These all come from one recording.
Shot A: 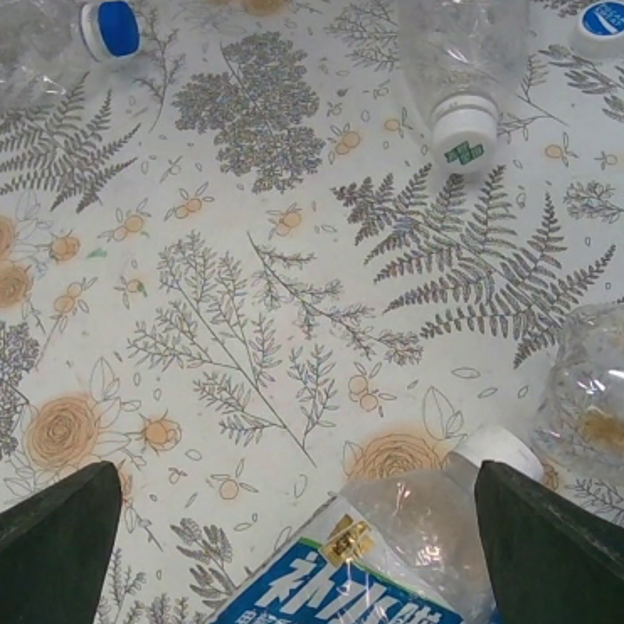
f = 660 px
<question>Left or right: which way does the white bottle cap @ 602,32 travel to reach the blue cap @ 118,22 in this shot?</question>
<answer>left</answer>
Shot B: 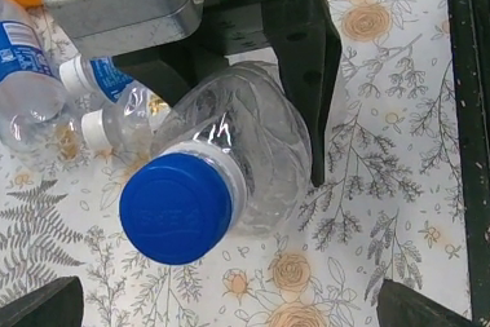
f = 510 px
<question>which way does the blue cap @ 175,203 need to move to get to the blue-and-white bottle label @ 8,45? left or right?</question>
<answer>left</answer>
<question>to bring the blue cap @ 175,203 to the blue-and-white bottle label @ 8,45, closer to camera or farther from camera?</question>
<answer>farther</answer>
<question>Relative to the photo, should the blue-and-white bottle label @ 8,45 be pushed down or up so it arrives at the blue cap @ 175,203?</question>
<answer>down</answer>
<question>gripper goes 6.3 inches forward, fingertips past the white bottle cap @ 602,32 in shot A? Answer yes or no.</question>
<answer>no</answer>
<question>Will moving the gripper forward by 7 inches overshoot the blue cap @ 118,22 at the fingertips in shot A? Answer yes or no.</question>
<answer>no</answer>
